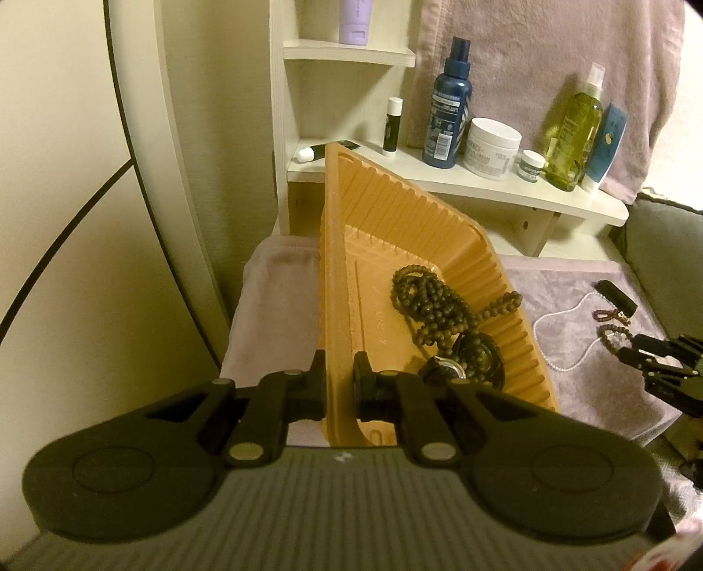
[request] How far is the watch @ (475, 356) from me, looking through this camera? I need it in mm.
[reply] Roughly 248mm.
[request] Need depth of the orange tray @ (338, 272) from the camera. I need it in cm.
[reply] That's 16.6cm.
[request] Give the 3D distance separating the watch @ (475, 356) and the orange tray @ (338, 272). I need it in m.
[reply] roughly 0.153m
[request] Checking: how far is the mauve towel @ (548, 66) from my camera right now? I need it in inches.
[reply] I'd estimate 10.7in.
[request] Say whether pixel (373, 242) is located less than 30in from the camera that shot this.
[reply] yes
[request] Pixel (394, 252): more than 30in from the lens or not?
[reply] no
